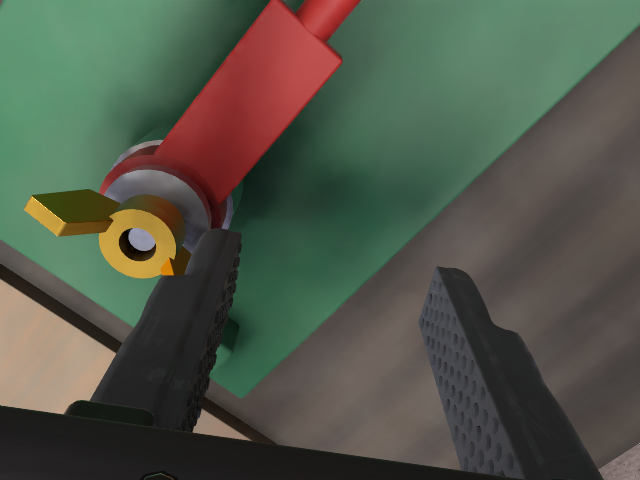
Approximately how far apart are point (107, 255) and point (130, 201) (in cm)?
1.7

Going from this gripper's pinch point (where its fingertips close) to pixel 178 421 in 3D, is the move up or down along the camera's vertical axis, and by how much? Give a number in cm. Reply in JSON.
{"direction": "down", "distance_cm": 1.7}

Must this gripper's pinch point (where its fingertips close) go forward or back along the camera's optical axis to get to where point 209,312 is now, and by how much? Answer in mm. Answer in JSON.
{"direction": "back", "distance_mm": 44}

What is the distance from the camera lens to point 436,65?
18.8cm

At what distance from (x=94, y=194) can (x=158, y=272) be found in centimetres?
2.9

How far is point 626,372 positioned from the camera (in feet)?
0.883

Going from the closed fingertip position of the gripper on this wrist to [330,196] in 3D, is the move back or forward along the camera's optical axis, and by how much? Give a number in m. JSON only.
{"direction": "forward", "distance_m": 0.057}

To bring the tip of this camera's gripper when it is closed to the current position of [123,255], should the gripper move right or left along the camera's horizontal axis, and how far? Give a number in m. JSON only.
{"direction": "left", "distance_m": 0.061}

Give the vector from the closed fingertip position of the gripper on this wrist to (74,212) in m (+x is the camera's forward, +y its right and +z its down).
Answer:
(-0.013, -0.068, -0.018)

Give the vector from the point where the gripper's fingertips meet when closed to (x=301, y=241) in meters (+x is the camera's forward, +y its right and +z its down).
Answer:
(0.066, -0.012, -0.011)

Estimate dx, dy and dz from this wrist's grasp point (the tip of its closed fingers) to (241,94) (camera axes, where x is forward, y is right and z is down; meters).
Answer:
(0.004, -0.027, -0.054)

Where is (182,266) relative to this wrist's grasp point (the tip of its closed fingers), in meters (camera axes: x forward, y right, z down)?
(0.001, -0.044, -0.004)

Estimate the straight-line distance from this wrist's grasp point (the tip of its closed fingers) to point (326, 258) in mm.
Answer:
69

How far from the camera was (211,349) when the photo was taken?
0.362ft

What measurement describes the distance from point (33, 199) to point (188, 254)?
1.77 inches

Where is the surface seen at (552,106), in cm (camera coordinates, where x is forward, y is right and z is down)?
(19.4, 8.6, -4.9)

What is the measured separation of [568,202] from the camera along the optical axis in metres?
0.231

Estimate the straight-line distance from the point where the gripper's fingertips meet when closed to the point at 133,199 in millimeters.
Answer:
63

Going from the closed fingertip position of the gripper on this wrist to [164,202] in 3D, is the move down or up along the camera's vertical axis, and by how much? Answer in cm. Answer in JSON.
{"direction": "up", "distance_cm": 2.2}

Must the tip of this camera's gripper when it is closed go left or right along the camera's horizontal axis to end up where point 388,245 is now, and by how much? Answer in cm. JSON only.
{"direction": "right", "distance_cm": 2.4}
